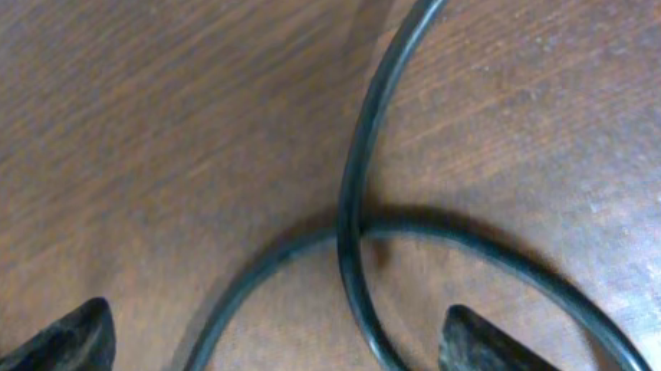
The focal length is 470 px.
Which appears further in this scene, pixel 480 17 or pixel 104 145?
pixel 104 145

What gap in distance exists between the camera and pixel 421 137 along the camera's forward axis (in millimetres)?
118

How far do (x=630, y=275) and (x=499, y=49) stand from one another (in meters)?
0.060

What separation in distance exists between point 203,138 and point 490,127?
7.5cm

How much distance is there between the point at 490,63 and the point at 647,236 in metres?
0.052

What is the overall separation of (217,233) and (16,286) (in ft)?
0.271

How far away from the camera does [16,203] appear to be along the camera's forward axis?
0.147 meters

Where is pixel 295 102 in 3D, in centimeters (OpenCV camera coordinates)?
(-0.9, -2.2, 12.2)

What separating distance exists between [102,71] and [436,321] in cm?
11.7

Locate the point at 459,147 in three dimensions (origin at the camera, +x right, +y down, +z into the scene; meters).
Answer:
(0.031, -0.009, 0.117)

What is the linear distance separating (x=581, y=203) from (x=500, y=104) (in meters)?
0.029

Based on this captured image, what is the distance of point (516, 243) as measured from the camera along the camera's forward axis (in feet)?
0.390

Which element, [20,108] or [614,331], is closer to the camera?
[614,331]

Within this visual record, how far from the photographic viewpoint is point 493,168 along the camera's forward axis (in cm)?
11.6

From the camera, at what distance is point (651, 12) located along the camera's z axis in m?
0.104

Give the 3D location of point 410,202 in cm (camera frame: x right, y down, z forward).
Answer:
(2.0, 0.4, 12.2)

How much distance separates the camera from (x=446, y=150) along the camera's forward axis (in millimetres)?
117

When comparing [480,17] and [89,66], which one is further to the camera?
[89,66]

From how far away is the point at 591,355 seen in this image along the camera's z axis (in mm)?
121

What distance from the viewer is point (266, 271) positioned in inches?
5.20

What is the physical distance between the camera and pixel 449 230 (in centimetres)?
12.0
